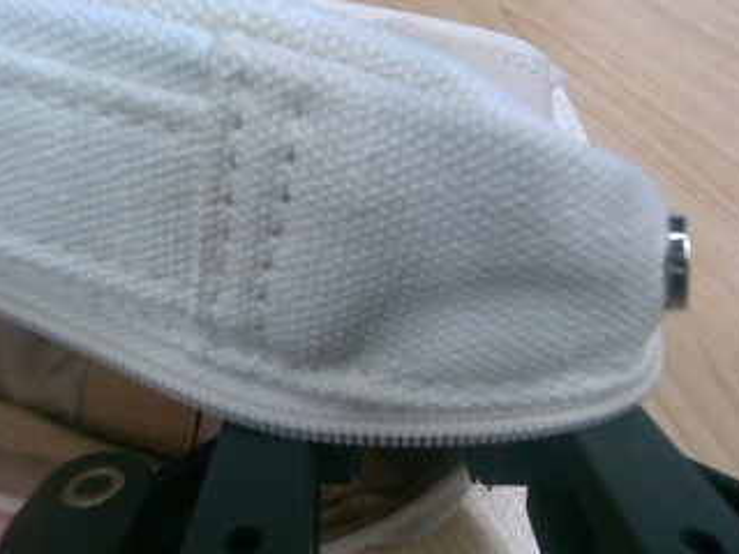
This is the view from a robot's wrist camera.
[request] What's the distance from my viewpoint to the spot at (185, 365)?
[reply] 4.4 cm
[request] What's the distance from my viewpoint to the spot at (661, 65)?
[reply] 17.0 cm
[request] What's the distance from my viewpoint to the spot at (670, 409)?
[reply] 11.6 cm
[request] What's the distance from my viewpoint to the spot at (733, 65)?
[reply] 17.0 cm
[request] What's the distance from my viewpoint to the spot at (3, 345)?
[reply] 9.7 cm
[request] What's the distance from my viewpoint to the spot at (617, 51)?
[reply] 17.3 cm
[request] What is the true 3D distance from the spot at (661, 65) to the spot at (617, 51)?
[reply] 1.5 cm
